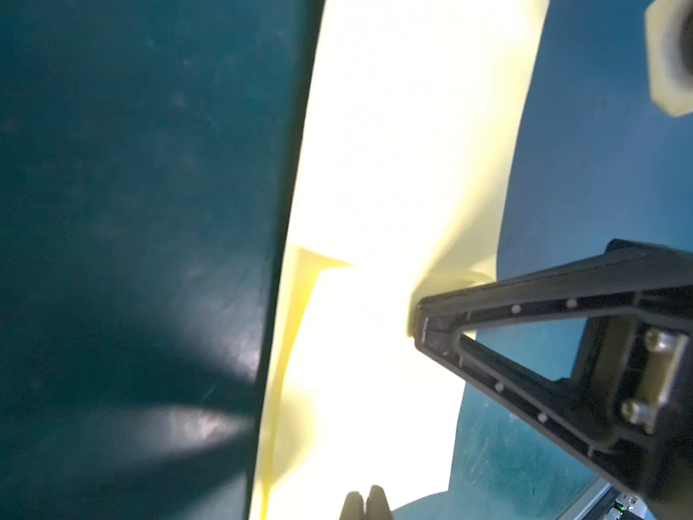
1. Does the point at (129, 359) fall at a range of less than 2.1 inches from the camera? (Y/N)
N
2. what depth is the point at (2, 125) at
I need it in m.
0.063
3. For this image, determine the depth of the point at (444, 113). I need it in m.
0.115
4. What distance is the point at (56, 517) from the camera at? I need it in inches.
3.0
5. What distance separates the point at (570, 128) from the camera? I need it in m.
0.171
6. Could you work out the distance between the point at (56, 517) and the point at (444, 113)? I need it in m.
0.138
